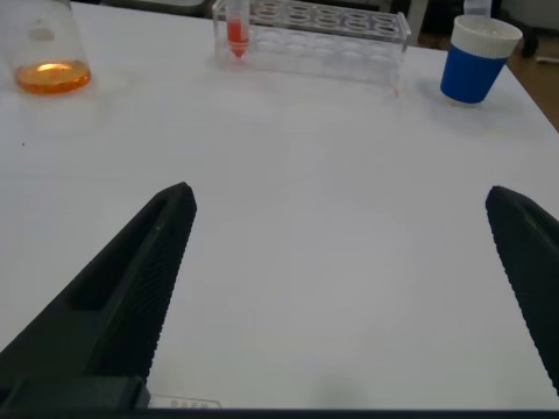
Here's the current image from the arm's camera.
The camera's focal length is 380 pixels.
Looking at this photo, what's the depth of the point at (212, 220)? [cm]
30.7
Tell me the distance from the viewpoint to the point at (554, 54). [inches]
108.5
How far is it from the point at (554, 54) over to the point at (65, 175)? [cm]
355.9
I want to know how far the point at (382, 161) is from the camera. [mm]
375
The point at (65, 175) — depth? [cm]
33.9
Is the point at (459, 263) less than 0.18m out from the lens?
no
